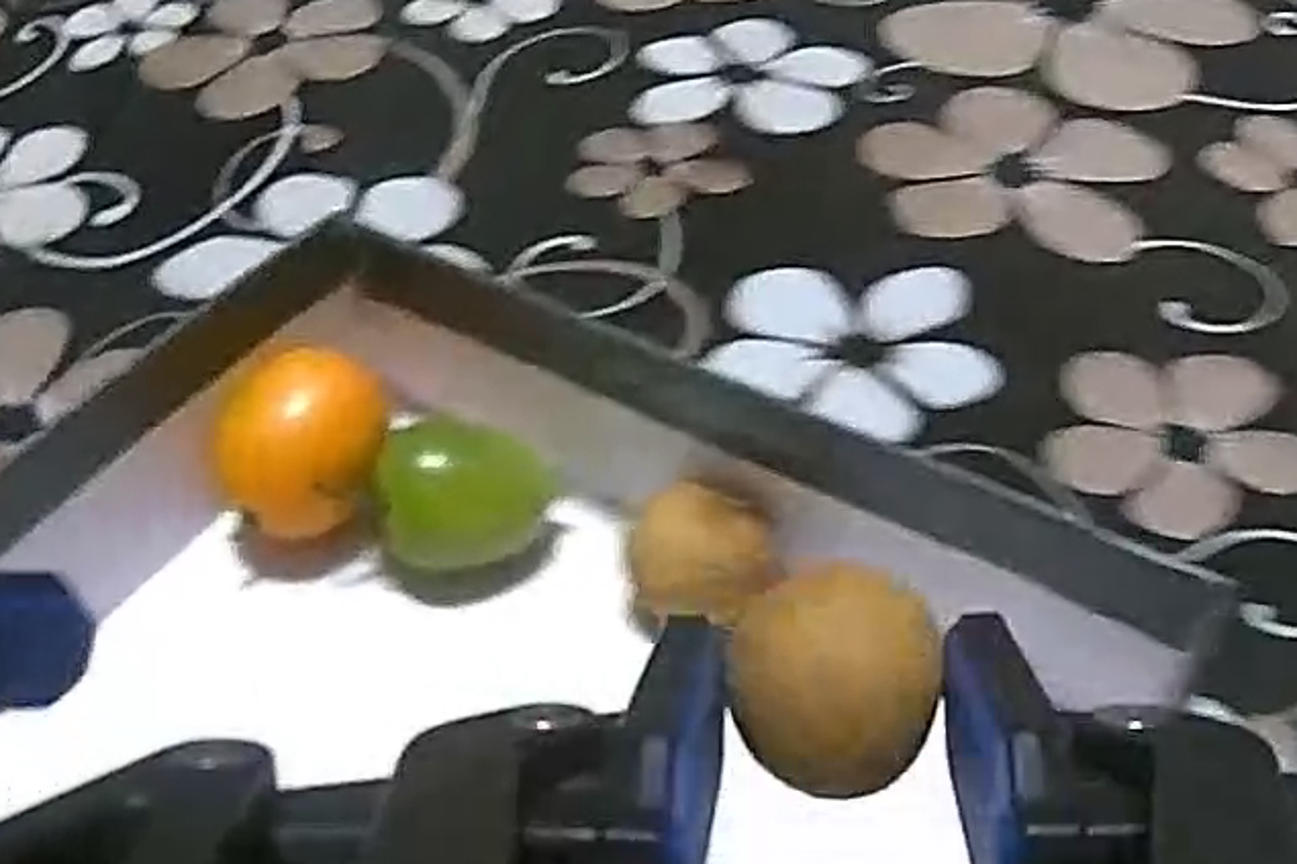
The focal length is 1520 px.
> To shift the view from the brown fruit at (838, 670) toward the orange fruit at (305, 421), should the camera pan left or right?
left
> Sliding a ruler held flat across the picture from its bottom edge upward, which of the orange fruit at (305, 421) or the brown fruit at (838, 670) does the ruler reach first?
the brown fruit
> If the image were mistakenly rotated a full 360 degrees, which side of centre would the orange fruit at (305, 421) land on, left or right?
left
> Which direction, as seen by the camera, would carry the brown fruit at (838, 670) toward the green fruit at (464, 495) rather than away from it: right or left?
left
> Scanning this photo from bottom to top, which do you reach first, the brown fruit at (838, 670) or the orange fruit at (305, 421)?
the brown fruit
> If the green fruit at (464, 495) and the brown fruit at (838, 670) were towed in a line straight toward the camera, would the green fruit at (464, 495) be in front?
no
